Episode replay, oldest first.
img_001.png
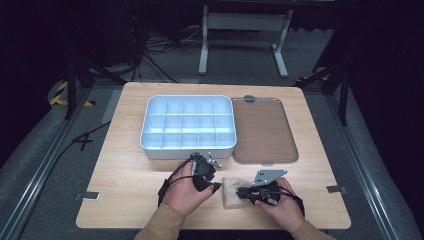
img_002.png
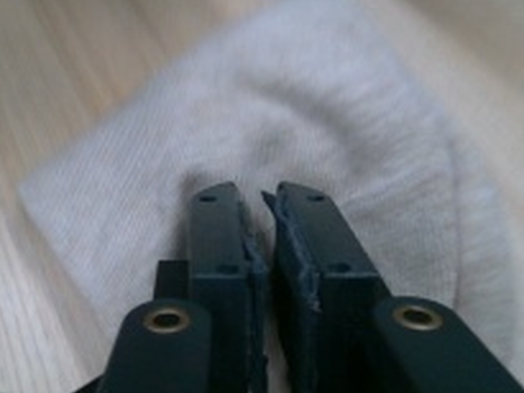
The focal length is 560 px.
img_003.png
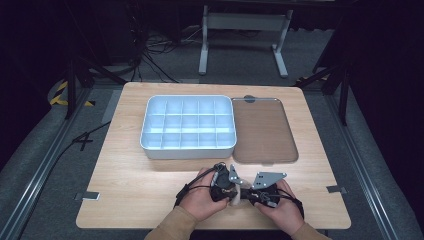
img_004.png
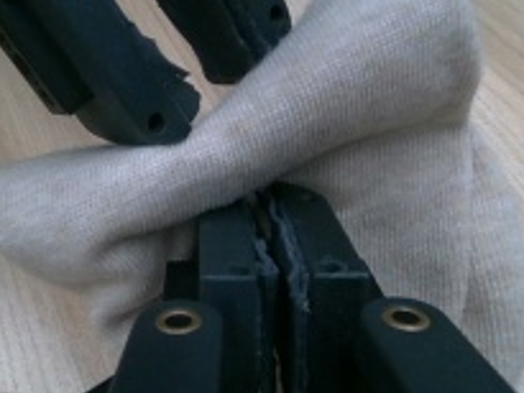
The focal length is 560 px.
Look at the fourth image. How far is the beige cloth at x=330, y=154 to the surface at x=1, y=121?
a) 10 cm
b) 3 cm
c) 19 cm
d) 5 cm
a
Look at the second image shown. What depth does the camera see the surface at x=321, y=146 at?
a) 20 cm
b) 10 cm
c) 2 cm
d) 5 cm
b
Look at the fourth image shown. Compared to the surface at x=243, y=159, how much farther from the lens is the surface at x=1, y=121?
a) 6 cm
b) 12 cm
a
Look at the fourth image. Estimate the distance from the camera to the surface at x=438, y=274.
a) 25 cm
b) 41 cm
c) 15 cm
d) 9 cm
d
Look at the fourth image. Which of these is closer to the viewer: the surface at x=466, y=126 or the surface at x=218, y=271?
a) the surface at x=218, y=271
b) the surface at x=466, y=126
a
